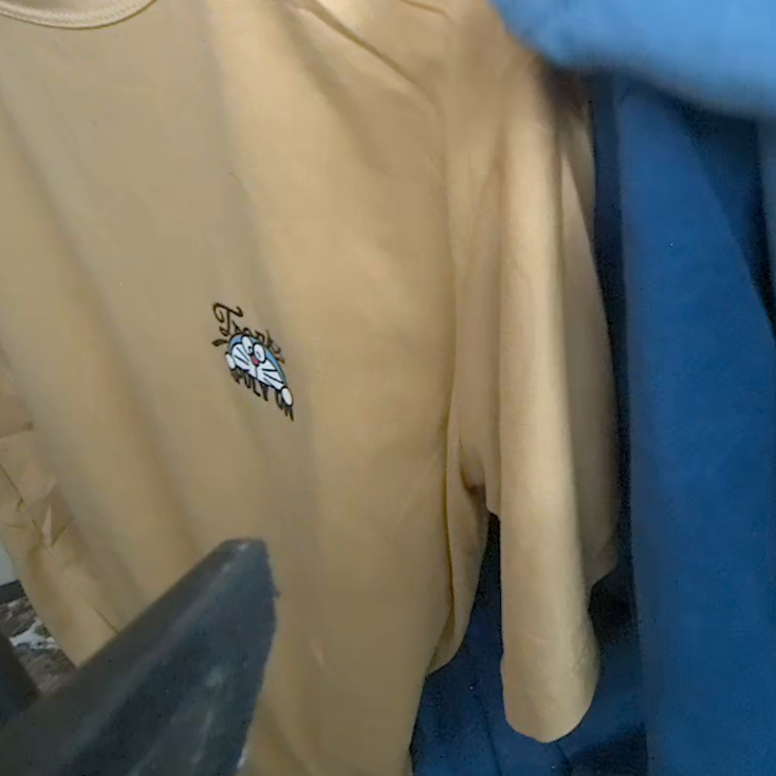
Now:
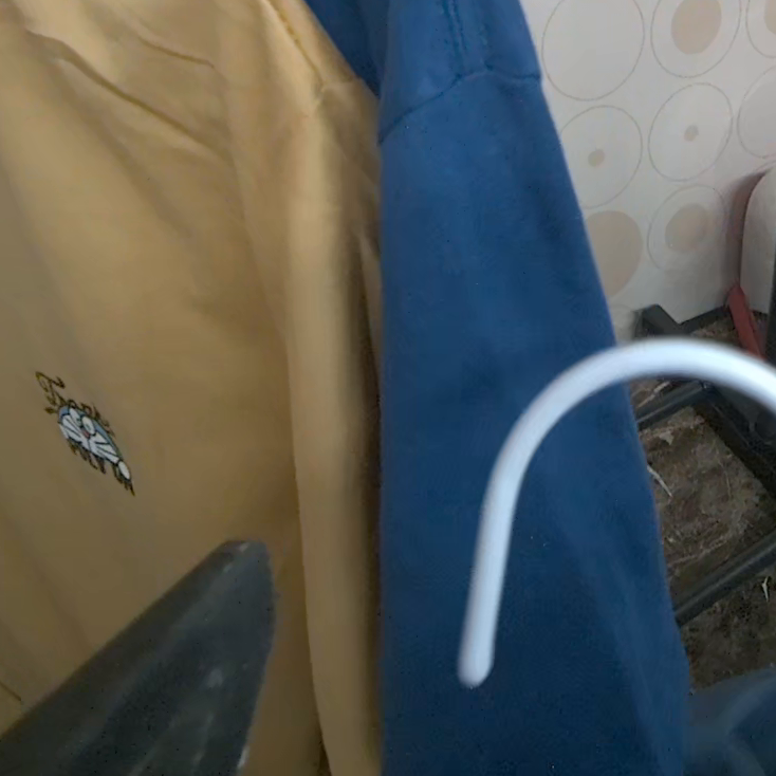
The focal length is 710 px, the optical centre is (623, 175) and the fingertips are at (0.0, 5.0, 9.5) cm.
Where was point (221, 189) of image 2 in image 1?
[423, 131]
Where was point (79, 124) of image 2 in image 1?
[305, 68]
